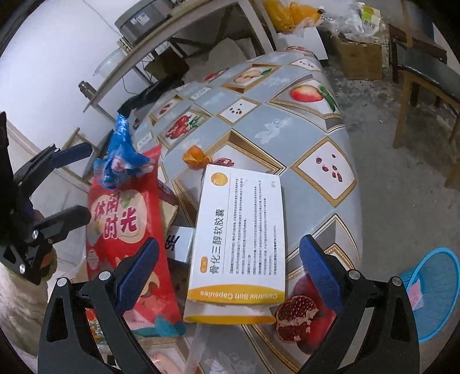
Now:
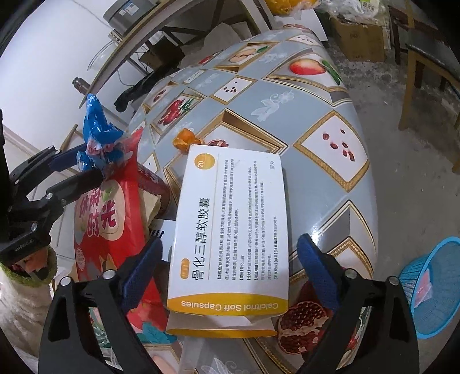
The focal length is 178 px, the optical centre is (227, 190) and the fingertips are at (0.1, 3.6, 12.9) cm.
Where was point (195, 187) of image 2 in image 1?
[212, 200]
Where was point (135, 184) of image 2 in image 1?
[156, 195]
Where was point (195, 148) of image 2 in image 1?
[211, 167]
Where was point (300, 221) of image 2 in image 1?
[294, 229]
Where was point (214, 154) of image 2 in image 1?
[226, 174]
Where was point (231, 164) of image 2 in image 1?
[240, 183]
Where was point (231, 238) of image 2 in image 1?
[241, 241]
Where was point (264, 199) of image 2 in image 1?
[266, 211]
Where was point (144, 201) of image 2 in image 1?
[163, 210]
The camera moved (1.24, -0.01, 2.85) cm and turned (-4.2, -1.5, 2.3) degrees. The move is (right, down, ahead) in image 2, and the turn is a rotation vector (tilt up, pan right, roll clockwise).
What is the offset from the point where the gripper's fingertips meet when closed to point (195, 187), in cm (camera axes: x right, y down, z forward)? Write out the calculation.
Match in image 1: (212, 200)
Lens distortion: small
With the camera's turn undone = (212, 200) rotated by (4.2, 1.5, -2.3) degrees = (217, 187)
Parallax in x = 217 - 195 = 22 px
Pixels from centre = 217 - 227 = -10 px
Depth = (focal length · move right - pixels from centre · move ahead) / parallax = (178 · 1.24 - (-10) · 2.85) / 22 = (220.72 - (-28.5)) / 22 = 249.22 / 22 = 11.3 cm
Right of the camera = (x - centre x) · depth / focal length = (195 - 227) · 11.3 / 178 = -2.0 cm
Down from the camera = (y - centre y) · depth / focal length = (187 - 190) · 11.3 / 178 = -0.2 cm
Offset = (right, down, depth) - fingertips = (-2.0, -0.2, 11.3) - (0.1, 3.6, 12.9) = (-2.1, -3.8, -1.6) cm
Between the fingers? no
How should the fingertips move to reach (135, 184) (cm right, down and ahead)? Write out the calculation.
Match in image 1: (156, 195)
Lens distortion: too large to triangulate
Estimated depth ≈ 13.3 cm
Right of the camera ≈ -7.6 cm
Down from the camera ≈ -0.4 cm
Offset = (right, down, depth) - fingertips = (-7.6, -0.4, 13.3) - (0.1, 3.6, 12.9) = (-7.7, -4.0, 0.4) cm
Between the fingers? no
